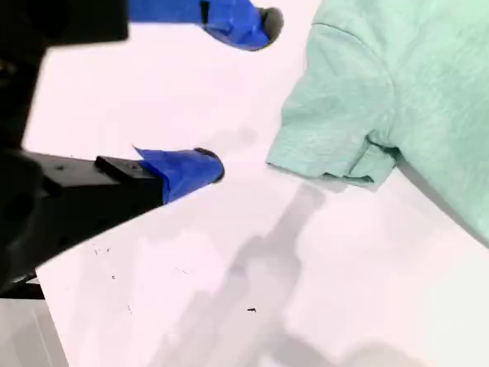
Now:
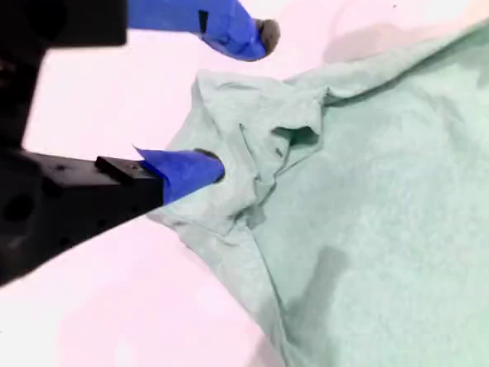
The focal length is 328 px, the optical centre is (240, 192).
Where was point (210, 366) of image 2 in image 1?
[277, 248]
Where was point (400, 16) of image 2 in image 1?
out of view
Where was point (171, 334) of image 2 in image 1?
[232, 200]
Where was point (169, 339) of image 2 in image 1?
[229, 205]
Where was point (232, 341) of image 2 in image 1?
[316, 229]
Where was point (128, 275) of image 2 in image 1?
[191, 122]
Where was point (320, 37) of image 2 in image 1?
out of view
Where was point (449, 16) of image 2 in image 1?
out of view
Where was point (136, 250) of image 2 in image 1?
[209, 95]
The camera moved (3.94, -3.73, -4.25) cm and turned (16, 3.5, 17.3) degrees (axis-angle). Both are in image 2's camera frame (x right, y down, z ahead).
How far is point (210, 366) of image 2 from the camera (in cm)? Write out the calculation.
In image 1: (277, 248)
Lens distortion: small
Without the rotation = (277, 248) rotated by (-16, -3.5, -17.3) degrees = (290, 335)
Shift in x = 290 - 210 = 80 px
Pixels from centre = 290 - 240 = 50 px
Depth = (focal length · move right - pixels from centre · move ahead) / shift = (328 · 3.94 - 50 · (-4.25)) / 80 = (1292.32 - (-212.5)) / 80 = 1504.82 / 80 = 18.8 cm
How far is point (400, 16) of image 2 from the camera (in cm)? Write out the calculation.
In image 1: out of view, so can't triangulate
Depth ≈ 15.7 cm
